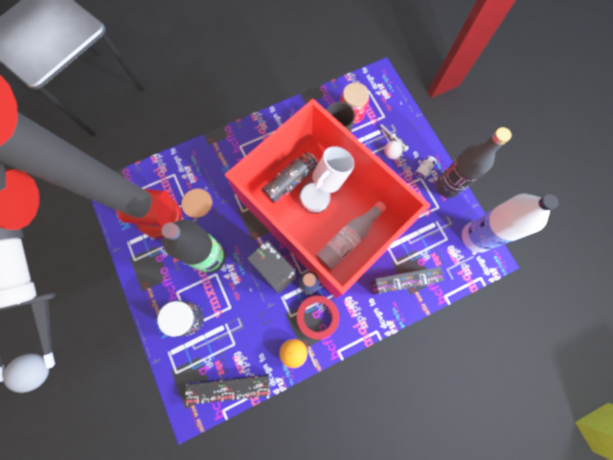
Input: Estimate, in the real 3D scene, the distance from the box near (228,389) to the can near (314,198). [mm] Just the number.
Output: 536
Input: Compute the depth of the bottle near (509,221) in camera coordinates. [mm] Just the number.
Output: 787
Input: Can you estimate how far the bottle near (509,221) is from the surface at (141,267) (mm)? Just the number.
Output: 929
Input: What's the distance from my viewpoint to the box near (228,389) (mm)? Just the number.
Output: 878
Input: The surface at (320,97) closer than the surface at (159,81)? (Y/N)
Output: Y
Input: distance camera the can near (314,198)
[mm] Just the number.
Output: 997
